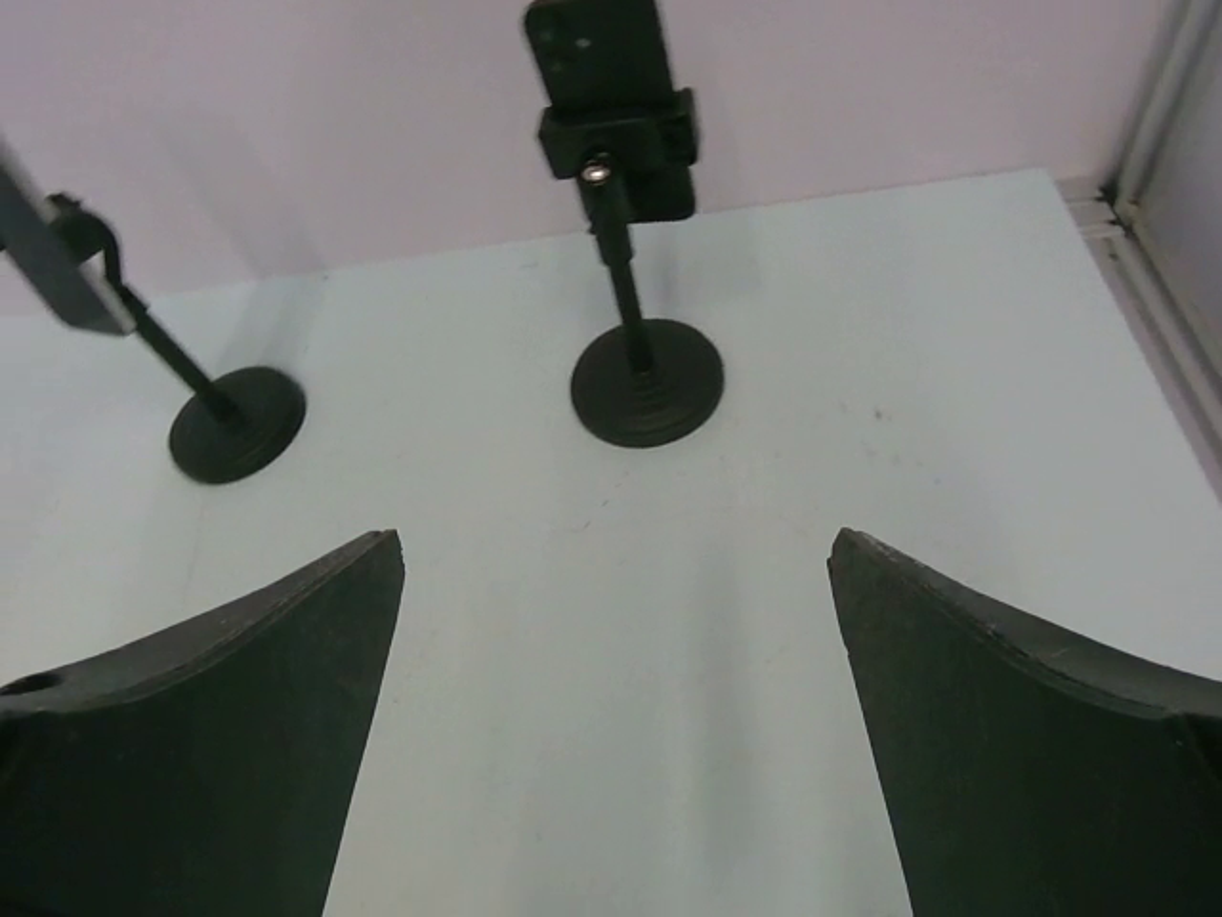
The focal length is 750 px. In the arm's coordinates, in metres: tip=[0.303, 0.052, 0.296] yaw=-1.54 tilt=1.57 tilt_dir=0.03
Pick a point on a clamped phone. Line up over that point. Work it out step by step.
Clamped phone: at (598, 42)
Going straight down, the gripper lands at: (741, 848)
Error right in the image ≈ -0.016 m
Error up in the image ≈ 0.322 m
Image right, in the arm's axes = (cos(yaw), sin(yaw)) = (cos(-1.54), sin(-1.54)) = (0.031, -1.000)
Image up, in the arm's axes = (-sin(yaw), cos(yaw)) = (1.000, 0.031)
Move = error right × image right + error up × image up = -0.016 × (0.031, -1.000) + 0.322 × (1.000, 0.031) = (0.322, 0.026) m
Target = tip + move = (0.303, 0.052) + (0.322, 0.026) = (0.625, 0.078) m
Length of the move = √(0.322² + 0.026²) = 0.323 m
Lined up already (within 0.02 m)? 0.323 ≥ 0.02, so no
